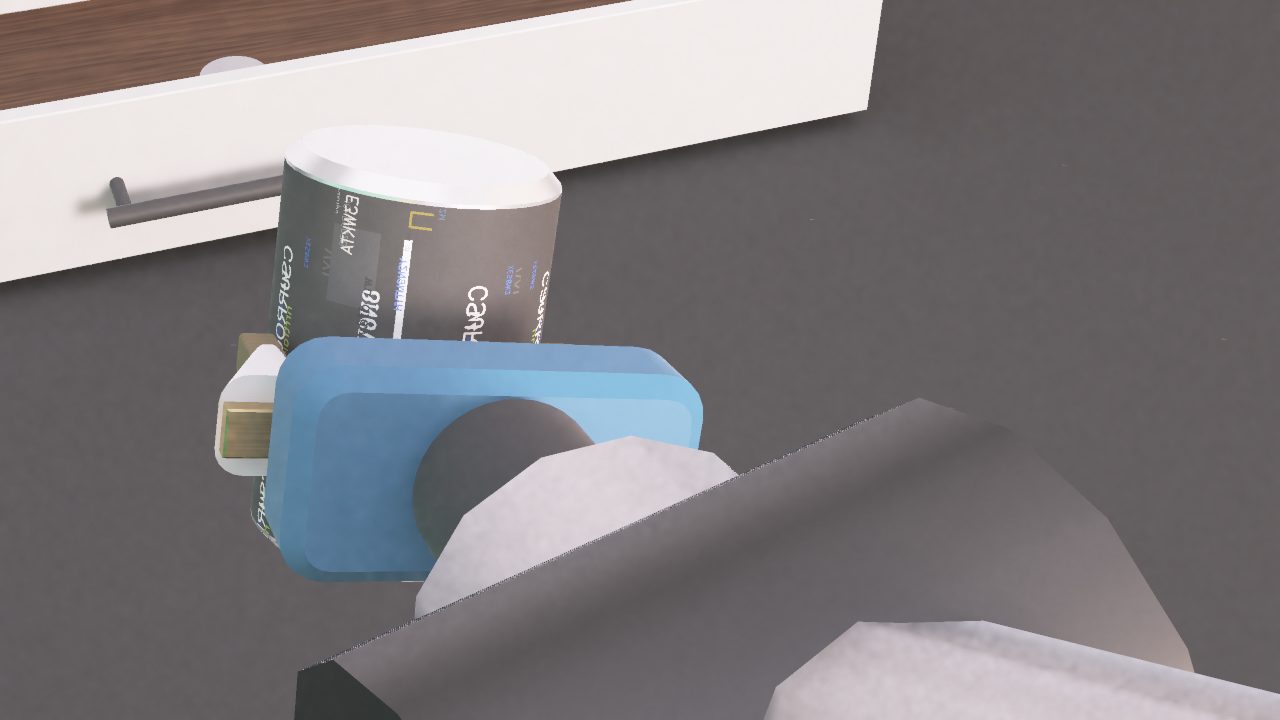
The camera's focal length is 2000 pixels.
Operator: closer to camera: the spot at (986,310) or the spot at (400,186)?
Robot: The spot at (400,186).
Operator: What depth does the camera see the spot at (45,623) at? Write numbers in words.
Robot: Ninety-four centimetres.
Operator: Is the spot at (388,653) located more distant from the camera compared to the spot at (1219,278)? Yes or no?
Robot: No.
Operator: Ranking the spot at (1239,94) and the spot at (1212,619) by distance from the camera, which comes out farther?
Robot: The spot at (1239,94).
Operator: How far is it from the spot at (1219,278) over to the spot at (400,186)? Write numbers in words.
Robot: Seventy-eight centimetres.
